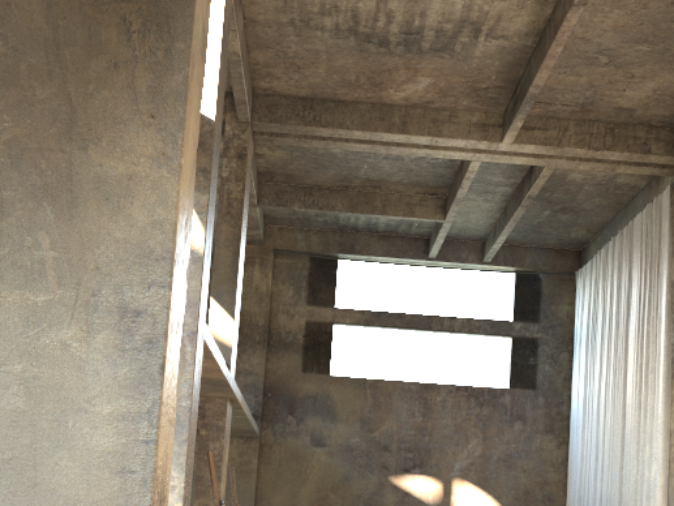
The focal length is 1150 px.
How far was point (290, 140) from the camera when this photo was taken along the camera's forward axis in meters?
21.8

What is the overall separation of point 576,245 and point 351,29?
13.3m

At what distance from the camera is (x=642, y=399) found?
22.3m

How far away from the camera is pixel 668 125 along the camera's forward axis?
2113cm

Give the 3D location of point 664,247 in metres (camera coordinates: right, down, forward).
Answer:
(6.29, -0.10, 22.11)

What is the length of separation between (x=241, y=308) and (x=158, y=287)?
23716mm

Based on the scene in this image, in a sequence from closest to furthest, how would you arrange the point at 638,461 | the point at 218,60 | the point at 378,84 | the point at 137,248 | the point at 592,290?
the point at 137,248, the point at 218,60, the point at 378,84, the point at 638,461, the point at 592,290

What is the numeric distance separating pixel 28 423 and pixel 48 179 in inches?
49.3

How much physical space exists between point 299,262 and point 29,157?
24176 millimetres

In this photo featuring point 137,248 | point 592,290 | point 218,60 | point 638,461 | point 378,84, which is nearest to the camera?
point 137,248

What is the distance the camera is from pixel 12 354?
5.77m

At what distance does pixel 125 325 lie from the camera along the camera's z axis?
582 cm

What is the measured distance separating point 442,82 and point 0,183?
14687 mm

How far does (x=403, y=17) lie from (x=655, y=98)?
16.5 feet

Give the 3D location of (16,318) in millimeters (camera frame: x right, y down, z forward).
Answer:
(-1616, 336, 5817)

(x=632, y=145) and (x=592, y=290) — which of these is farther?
(x=592, y=290)

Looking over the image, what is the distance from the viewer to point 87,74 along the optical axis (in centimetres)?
612

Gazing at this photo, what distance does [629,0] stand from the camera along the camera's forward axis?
16.6 meters

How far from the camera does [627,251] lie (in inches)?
972

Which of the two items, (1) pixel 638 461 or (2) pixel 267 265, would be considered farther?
(2) pixel 267 265

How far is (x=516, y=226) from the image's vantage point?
93.0 ft

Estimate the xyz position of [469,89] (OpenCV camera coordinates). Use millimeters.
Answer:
(2291, -2770, 20199)

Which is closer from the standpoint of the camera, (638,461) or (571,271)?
(638,461)
